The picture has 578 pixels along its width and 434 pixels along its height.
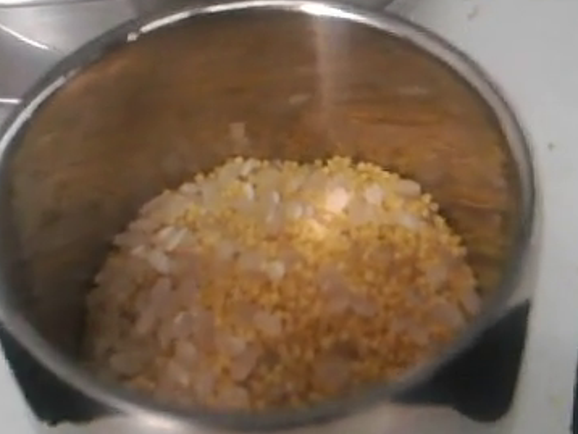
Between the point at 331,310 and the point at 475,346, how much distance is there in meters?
0.038

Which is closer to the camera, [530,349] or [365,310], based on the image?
[365,310]

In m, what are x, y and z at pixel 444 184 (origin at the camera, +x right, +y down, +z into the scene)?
(0.024, -0.005, 0.124)

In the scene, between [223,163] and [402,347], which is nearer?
[402,347]

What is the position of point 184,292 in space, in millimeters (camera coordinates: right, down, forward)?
(-16, 12, 122)

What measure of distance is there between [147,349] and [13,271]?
2.9cm

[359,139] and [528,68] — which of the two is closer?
[359,139]

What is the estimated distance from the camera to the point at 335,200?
0.430 ft

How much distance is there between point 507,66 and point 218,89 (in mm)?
116

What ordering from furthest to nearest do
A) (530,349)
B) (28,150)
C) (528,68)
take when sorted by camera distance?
1. (528,68)
2. (530,349)
3. (28,150)

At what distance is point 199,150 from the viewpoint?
0.133 meters

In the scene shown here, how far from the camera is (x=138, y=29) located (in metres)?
0.113

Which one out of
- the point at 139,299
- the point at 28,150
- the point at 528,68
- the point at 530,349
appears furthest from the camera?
the point at 528,68

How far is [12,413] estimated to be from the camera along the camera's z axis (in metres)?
0.159

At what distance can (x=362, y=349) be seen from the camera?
0.115 metres

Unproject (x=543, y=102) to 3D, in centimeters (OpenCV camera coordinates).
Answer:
(6.6, -3.0, 20.7)

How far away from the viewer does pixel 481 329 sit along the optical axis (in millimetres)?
83

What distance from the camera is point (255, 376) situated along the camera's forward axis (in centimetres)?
11.3

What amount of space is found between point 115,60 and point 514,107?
0.413 ft

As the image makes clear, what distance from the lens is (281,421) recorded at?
2.92 inches

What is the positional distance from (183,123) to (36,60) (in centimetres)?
6.6

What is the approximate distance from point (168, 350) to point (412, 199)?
4.6 cm

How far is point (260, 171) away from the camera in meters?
0.136
